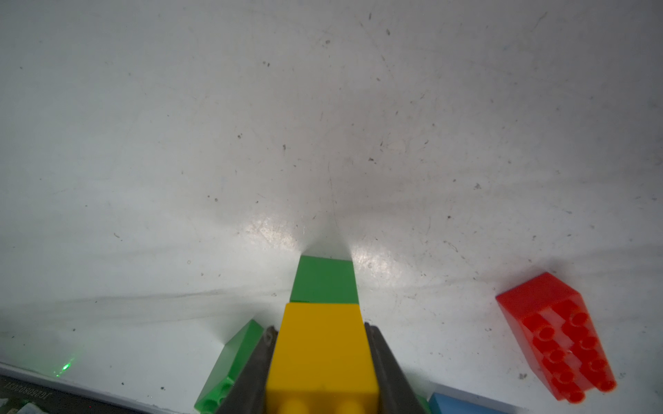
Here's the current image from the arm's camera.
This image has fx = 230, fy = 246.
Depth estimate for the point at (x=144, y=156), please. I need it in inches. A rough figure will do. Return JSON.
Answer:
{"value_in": 5}
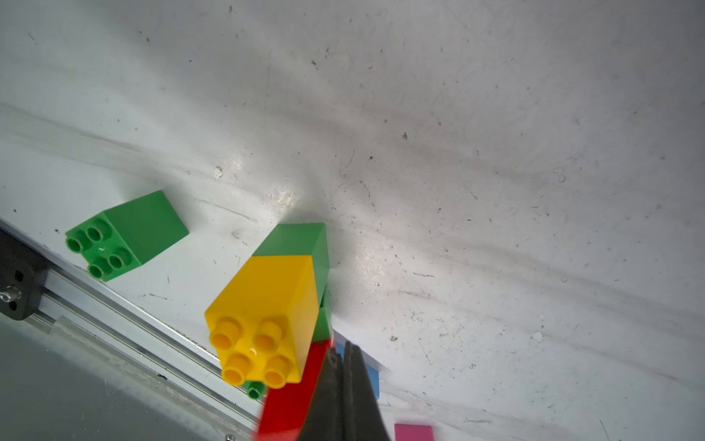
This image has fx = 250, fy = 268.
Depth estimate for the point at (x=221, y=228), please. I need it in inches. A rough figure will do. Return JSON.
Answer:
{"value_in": 6}
